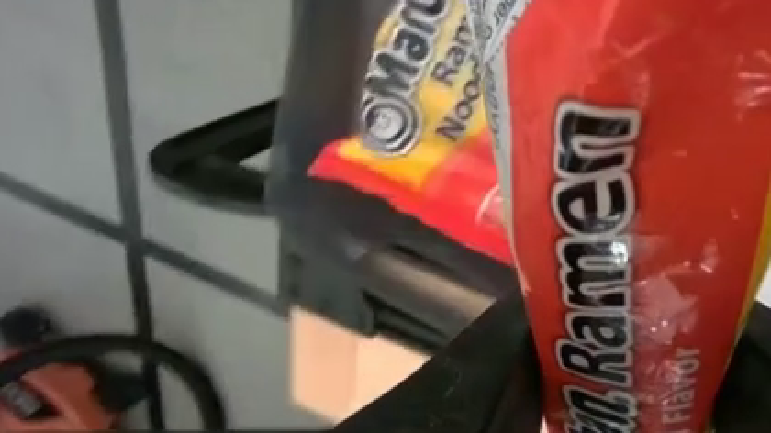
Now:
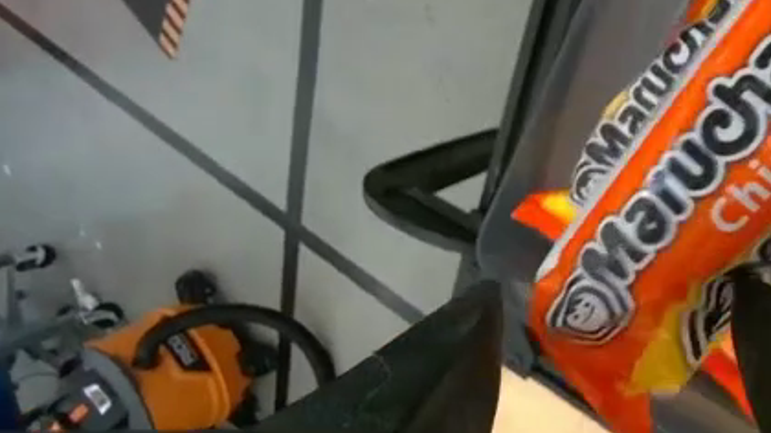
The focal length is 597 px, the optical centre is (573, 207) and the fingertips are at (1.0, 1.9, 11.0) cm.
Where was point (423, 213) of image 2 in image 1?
[229, 186]
